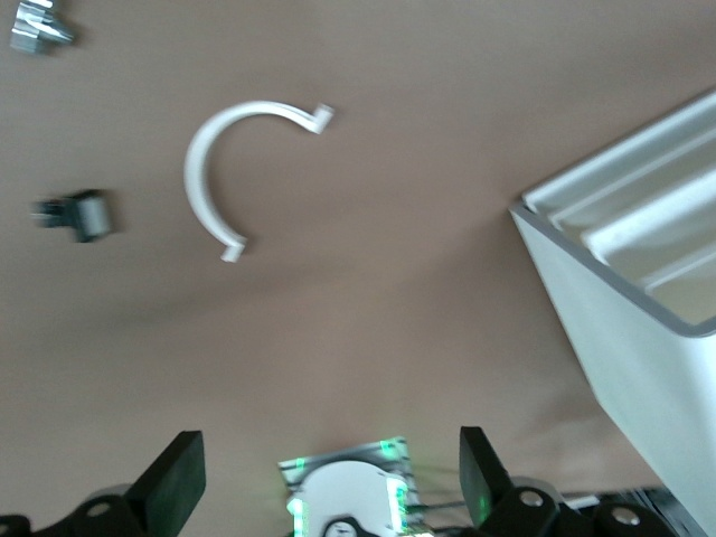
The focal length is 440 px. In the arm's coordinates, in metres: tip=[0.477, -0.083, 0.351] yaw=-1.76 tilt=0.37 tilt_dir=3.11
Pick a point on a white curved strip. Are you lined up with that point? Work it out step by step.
White curved strip: at (314, 123)
Spot straight below the gripper: (330, 190)
Gap right in the picture ≈ -0.012 m
Gap up in the picture ≈ 0.074 m
Picture right, in the arm's axes = (cos(yaw), sin(yaw)) = (cos(-1.76), sin(-1.76)) = (-0.188, -0.982)
Picture up, in the arm's axes = (-sin(yaw), cos(yaw)) = (0.982, -0.188)
Move = gap right * picture right + gap up * picture up = -0.012 * (-0.188, -0.982) + 0.074 * (0.982, -0.188) = (0.075, -0.002) m
Target = tip + move = (0.477, -0.083) + (0.075, -0.002) = (0.552, -0.085) m
Distance to move = sqrt(0.075^2 + (-0.002)^2) = 0.075 m
Lined up (within 0.02 m)? 0.075 >= 0.02, so no
